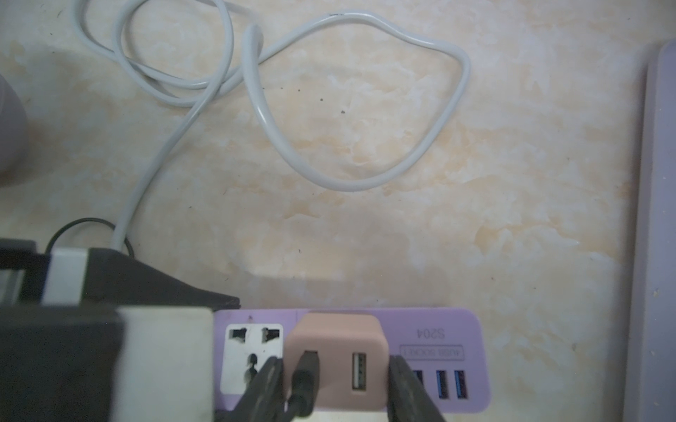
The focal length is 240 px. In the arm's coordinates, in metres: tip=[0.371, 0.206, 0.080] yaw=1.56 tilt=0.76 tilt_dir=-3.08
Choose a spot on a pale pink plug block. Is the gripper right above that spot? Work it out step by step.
Pale pink plug block: at (336, 340)
Where the gripper would land: (336, 356)
Offset right in the image ≈ 0.001 m
Offset up in the image ≈ 0.008 m
Image right, in the arm's axes = (cos(yaw), sin(yaw)) = (cos(1.56), sin(1.56)) = (0.011, 1.000)
Image up, in the arm's axes = (-sin(yaw), cos(yaw)) = (-1.000, 0.011)
Move = offset right × image right + offset up × image up = 0.001 × (0.011, 1.000) + 0.008 × (-1.000, 0.011) = (-0.008, 0.001) m
Target = tip + move = (0.371, 0.206) + (-0.008, 0.001) = (0.363, 0.207) m
Distance to move = √((-0.008)² + 0.001²) = 0.008 m
Lined up (within 0.02 m)? 0.008 < 0.02, so yes
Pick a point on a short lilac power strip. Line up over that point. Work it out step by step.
Short lilac power strip: at (439, 350)
Where the gripper would land: (336, 356)
Offset right in the image ≈ 0.050 m
Offset up in the image ≈ -0.001 m
Image right, in the arm's axes = (cos(yaw), sin(yaw)) = (cos(1.56), sin(1.56)) = (0.011, 1.000)
Image up, in the arm's axes = (-sin(yaw), cos(yaw)) = (-1.000, 0.011)
Move = offset right × image right + offset up × image up = 0.050 × (0.011, 1.000) + (-0.001) × (-1.000, 0.011) = (0.002, 0.050) m
Target = tip + move = (0.371, 0.206) + (0.002, 0.050) = (0.373, 0.256) m
Distance to move = √(0.002² + 0.050²) = 0.050 m
Lined up to begin with (within 0.02 m)? 0.050 ≥ 0.02, so no
